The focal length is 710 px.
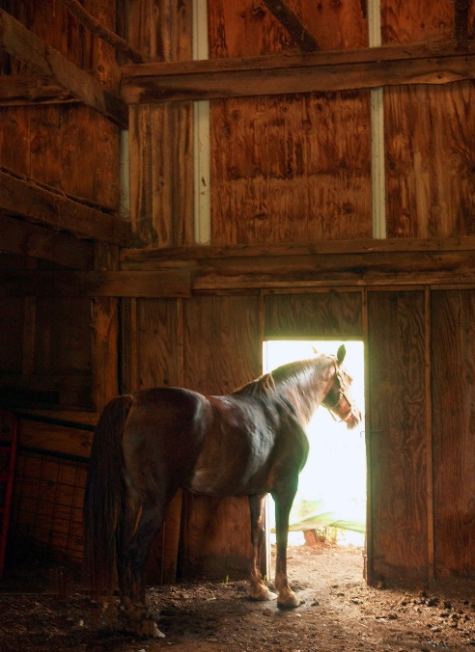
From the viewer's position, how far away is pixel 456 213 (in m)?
5.91

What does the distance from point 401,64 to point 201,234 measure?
2.23m

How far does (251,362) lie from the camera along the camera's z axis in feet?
20.3

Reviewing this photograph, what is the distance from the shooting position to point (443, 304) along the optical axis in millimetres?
5909

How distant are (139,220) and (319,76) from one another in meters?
2.01

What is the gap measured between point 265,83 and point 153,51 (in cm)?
112

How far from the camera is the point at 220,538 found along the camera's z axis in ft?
20.1

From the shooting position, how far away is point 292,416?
576cm

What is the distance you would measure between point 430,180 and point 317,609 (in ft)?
11.6

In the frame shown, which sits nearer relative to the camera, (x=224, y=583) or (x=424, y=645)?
(x=424, y=645)

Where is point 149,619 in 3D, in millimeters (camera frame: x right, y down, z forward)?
(-570, 1894, 4587)

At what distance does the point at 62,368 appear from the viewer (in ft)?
21.1

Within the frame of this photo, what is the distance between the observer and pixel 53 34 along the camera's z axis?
21.4 ft

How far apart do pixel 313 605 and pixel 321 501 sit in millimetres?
3055

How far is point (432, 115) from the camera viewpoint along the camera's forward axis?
5963 millimetres

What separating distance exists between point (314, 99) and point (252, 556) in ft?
12.7

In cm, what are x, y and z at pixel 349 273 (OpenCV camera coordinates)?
(95, -45, 600)

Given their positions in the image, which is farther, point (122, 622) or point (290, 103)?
point (290, 103)

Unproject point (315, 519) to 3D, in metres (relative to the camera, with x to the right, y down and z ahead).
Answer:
(0.88, 2.20, 8.12)

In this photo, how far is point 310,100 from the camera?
20.2 ft

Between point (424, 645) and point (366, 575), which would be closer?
point (424, 645)
